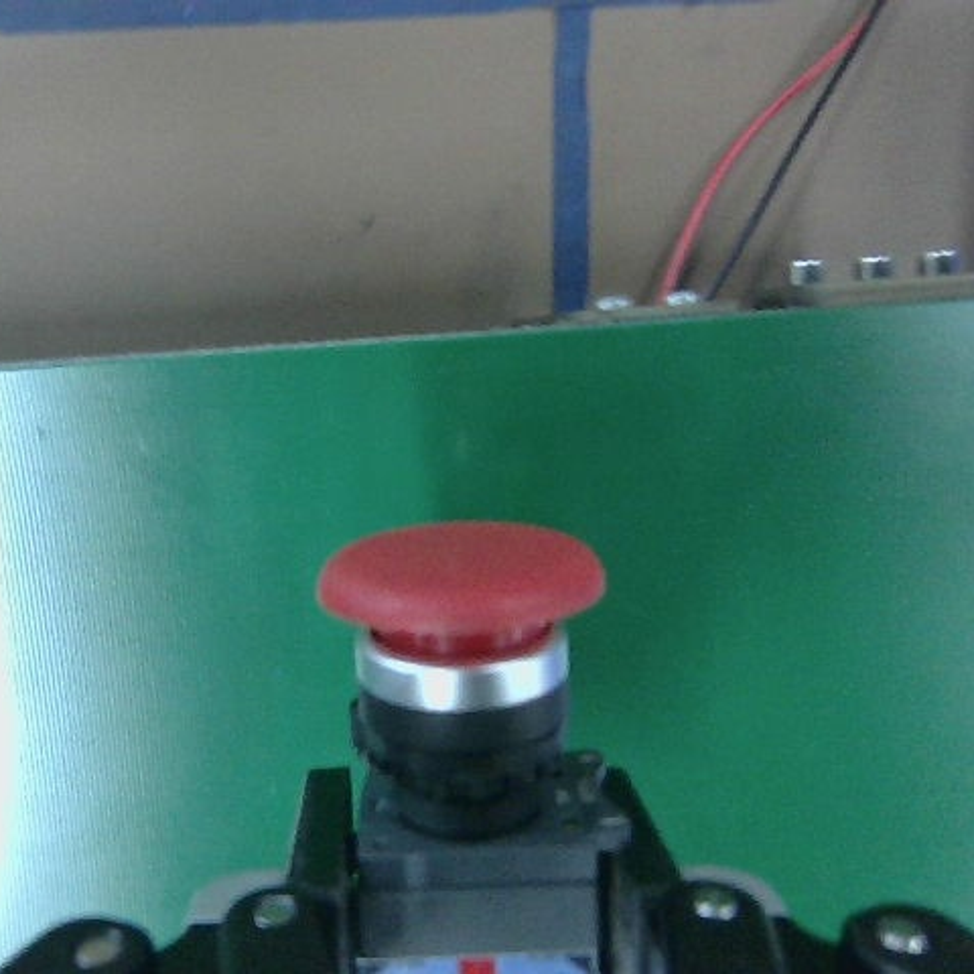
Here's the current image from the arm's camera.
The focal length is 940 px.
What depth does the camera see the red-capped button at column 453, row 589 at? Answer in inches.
Approx. 5.5 in

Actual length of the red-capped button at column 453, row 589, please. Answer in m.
Approx. 0.044 m

